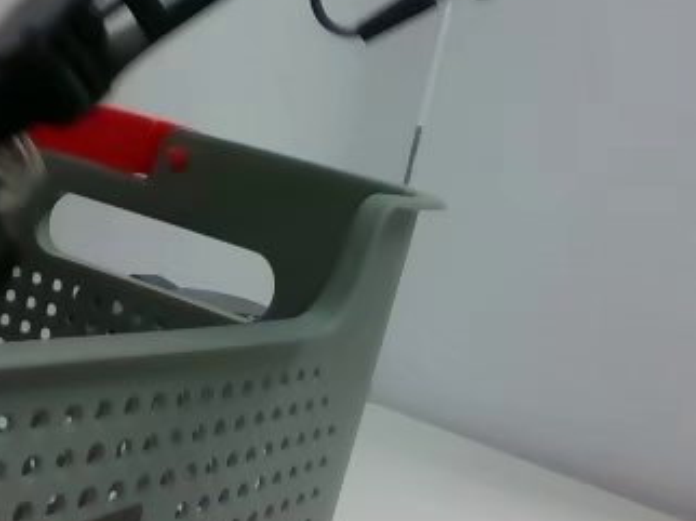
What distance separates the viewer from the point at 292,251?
0.468m

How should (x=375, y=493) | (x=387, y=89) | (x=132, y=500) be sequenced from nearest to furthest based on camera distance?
(x=132, y=500), (x=375, y=493), (x=387, y=89)

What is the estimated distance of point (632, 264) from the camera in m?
0.897

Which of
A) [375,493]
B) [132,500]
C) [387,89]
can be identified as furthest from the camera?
[387,89]

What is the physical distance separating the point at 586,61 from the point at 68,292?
492mm

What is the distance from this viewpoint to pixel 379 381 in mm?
979

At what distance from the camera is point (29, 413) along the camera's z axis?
26.6 centimetres

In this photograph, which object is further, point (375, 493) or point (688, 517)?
point (688, 517)

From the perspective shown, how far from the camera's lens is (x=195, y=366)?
0.315 metres

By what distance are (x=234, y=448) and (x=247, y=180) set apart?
0.154m

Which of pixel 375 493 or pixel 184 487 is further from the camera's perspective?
pixel 375 493

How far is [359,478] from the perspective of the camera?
78.7 cm

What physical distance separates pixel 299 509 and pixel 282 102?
427 millimetres

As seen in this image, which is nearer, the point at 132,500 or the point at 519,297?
the point at 132,500

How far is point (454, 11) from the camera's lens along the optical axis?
0.936 metres

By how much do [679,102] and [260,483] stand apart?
23.04 inches

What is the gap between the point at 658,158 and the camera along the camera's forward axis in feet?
2.905

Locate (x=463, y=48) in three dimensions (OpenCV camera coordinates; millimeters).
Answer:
(81, -150, 935)

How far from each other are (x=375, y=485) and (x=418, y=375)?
0.191m

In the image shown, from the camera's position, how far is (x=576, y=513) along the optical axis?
832 mm

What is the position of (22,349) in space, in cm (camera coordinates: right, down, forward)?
(-6.4, 1.8, 25.6)

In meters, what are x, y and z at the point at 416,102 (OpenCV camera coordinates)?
(0.048, -0.112, 0.931)

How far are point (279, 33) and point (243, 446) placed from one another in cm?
45.4
